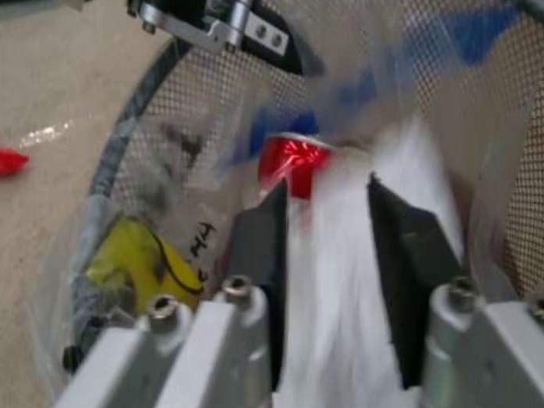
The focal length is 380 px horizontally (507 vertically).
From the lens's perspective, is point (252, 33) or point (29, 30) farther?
point (29, 30)

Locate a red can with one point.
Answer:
(292, 161)

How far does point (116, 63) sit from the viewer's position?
37.97 inches

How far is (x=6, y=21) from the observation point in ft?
3.666

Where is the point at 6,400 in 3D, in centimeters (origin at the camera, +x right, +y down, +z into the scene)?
(-35.7, 20.0, 53.2)

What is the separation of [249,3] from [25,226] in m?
0.648

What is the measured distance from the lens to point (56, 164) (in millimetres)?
781

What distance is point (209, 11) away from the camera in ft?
0.697

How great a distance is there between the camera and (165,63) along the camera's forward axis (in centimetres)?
22.1

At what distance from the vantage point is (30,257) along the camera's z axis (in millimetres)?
663

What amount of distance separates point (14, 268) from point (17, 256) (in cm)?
1.8

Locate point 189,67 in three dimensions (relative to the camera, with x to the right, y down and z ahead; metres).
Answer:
(-0.049, -0.061, 0.230)

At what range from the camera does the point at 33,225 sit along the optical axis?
2.292 ft

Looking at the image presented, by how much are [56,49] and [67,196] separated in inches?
17.82

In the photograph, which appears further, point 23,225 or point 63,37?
point 63,37

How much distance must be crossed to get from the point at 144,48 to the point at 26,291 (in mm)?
541

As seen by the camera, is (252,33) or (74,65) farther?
(74,65)

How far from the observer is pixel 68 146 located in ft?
2.650

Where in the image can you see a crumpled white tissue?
[347,305]
